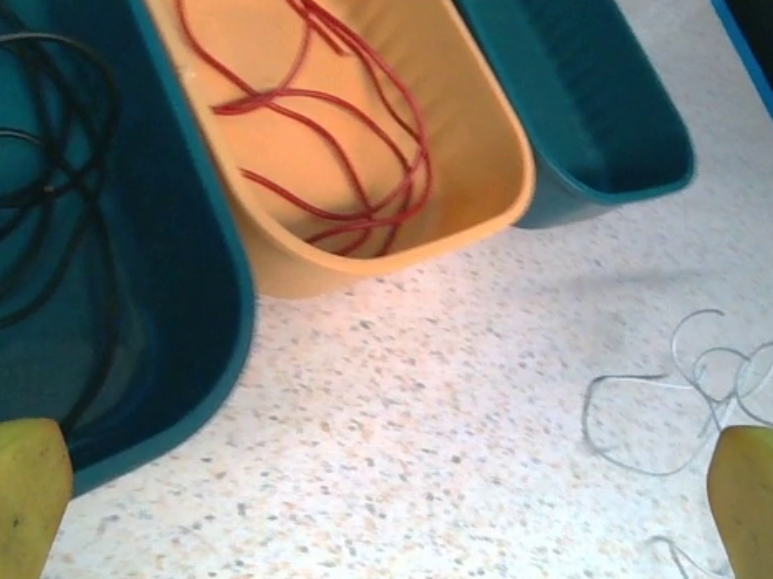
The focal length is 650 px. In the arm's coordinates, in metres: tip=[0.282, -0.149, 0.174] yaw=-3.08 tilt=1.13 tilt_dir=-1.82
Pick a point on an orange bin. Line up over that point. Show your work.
Orange bin: at (492, 141)
Going straight down, the gripper lands at: (119, 549)
Gap right in the picture ≈ 0.128 m
Gap up in the picture ≈ 0.188 m
Picture right, in the arm's axes = (cos(yaw), sin(yaw)) = (cos(-3.08), sin(-3.08)) = (-0.998, -0.062)
Picture up, in the arm's axes = (-sin(yaw), cos(yaw)) = (0.062, -0.998)
Move = gap right × picture right + gap up × picture up = 0.128 × (-0.998, -0.062) + 0.188 × (0.062, -0.998) = (-0.116, -0.196) m
New position = tip + move = (0.282, -0.149) + (-0.116, -0.196) = (0.166, -0.345) m
Distance to move = √((-0.116)² + (-0.196)²) = 0.228 m
Already lined up (within 0.02 m)? 0.228 ≥ 0.02, so no
